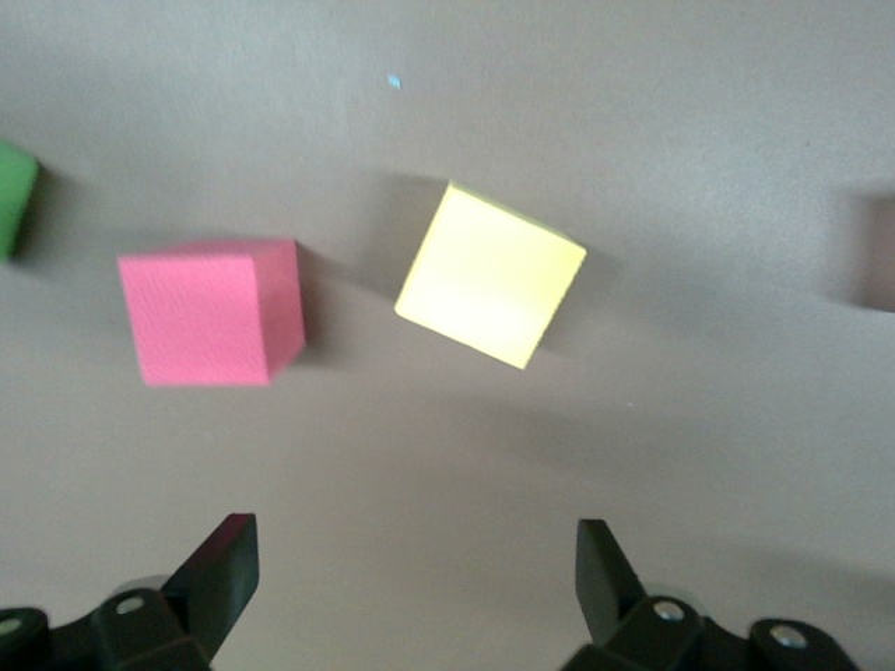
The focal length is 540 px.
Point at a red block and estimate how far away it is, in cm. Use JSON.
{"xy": [210, 309], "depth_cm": 24.1}
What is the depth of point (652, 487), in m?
0.34
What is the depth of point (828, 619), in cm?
36.7
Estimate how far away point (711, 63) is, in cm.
25.9
